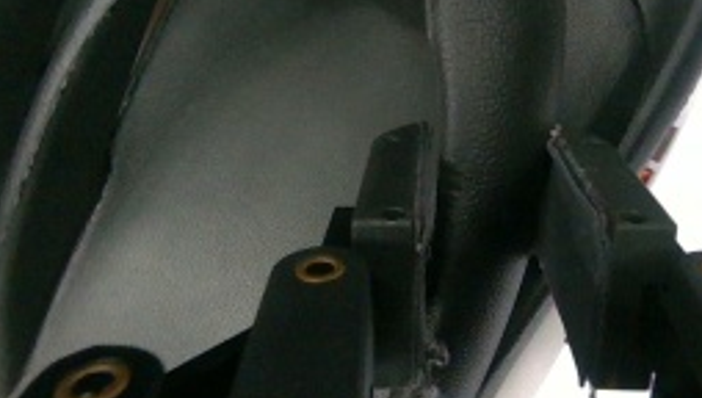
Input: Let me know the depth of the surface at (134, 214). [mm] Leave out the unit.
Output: 155
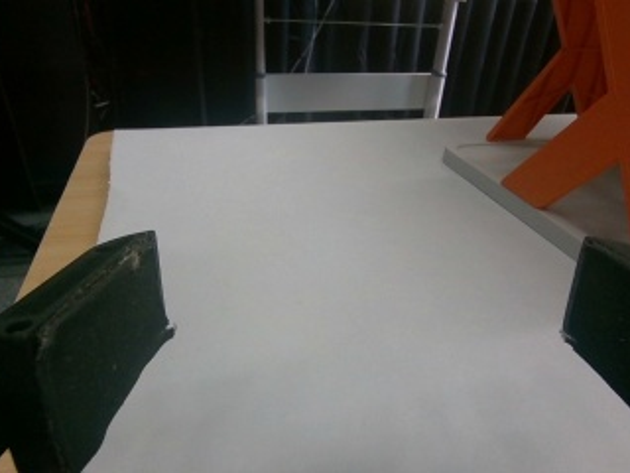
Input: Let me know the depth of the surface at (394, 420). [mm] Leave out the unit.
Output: 146
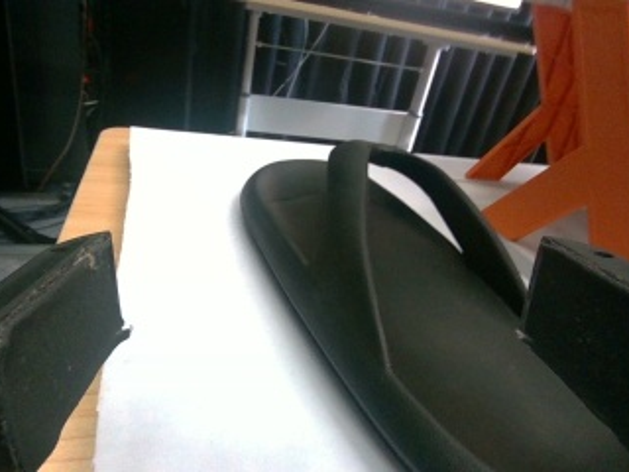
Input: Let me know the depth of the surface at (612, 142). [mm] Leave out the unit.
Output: 239
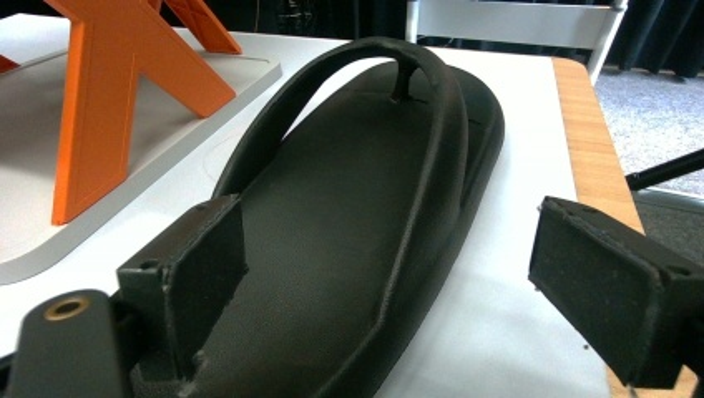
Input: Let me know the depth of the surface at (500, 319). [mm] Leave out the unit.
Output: 138
